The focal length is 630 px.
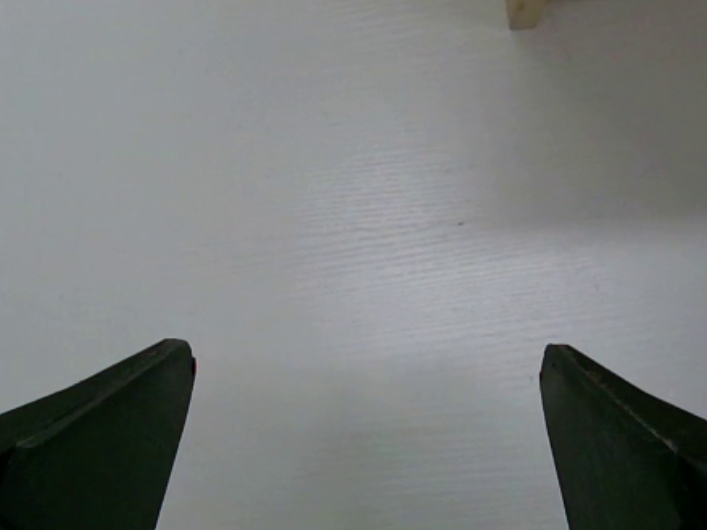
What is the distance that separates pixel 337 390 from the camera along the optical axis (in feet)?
1.037

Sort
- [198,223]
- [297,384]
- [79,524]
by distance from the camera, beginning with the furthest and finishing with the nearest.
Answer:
1. [198,223]
2. [297,384]
3. [79,524]

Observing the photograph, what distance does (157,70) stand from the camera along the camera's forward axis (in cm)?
36.0

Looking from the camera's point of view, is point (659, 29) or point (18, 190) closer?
point (659, 29)

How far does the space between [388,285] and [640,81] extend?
17.2cm

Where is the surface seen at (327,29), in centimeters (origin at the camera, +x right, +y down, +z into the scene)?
(-1.4, -12.9, 35.3)

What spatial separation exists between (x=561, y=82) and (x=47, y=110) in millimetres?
283

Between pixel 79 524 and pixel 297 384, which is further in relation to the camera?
pixel 297 384

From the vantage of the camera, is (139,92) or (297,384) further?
(139,92)

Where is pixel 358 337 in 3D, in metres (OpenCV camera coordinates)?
(0.003, 0.037, 0.320)

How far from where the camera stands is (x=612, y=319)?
0.308m

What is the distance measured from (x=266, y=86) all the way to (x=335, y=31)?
49mm

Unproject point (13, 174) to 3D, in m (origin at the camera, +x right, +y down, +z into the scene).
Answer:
(-0.187, -0.049, 0.358)

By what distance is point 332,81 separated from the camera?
1.139 feet

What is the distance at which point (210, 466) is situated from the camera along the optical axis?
0.316 meters

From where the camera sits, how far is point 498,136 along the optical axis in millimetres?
331

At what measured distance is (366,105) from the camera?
1.124 ft

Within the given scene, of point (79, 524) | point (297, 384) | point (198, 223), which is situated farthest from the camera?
point (198, 223)

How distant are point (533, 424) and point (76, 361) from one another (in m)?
0.236

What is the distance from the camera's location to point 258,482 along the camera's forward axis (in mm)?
312

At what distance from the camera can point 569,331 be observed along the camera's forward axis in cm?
30.9

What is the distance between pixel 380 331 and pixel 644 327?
0.132 meters

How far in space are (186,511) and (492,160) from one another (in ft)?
0.776
